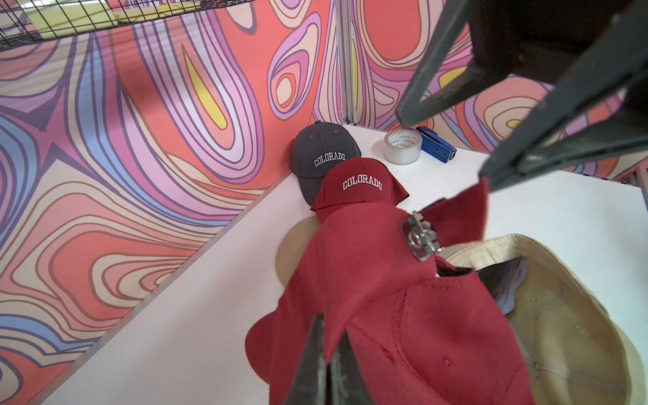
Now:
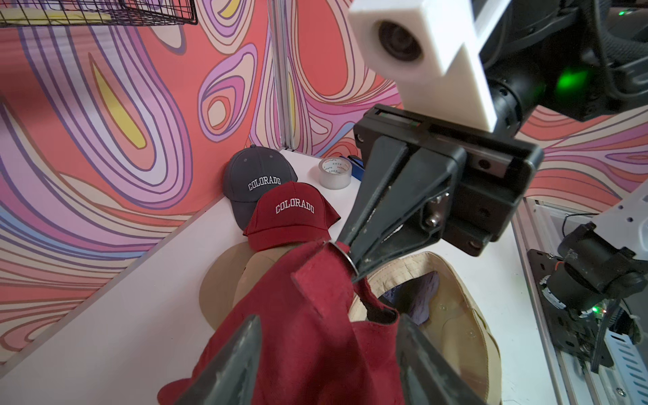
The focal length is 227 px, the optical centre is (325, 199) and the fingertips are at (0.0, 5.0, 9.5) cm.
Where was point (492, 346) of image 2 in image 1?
[624, 337]
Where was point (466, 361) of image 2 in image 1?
[576, 358]
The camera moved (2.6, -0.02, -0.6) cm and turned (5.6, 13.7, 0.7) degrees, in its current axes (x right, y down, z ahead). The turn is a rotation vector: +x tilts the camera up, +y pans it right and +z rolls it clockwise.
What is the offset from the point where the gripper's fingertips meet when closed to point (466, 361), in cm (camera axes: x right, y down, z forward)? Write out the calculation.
Same point in image 1: (576, 358)
Lens distortion: small
Corrected for the turn = (576, 358) rotated by (-5.6, -13.7, -0.7) degrees = (492, 354)
Disparity in x = 492 − 466 = 26 px
Pixels from centre = 492 − 325 = 167 px
Depth = (focal length × move right − pixels from centre × move ahead) ÷ disparity = (227 × 2.6 − 167 × (-0.6)) ÷ 26 = (590.2 − (-100.2)) ÷ 26 = 690.4 ÷ 26 = 26.6 cm
Right of the camera ≈ 16.7 cm
Down from the camera ≈ 17.9 cm
From the fingertips = (right, down, depth) − fingertips = (16.7, 17.9, 26.6) − (0.0, 5.0, 9.5) = (16.7, 12.9, 17.1) cm
Would the fingertips close on that exact spot? no
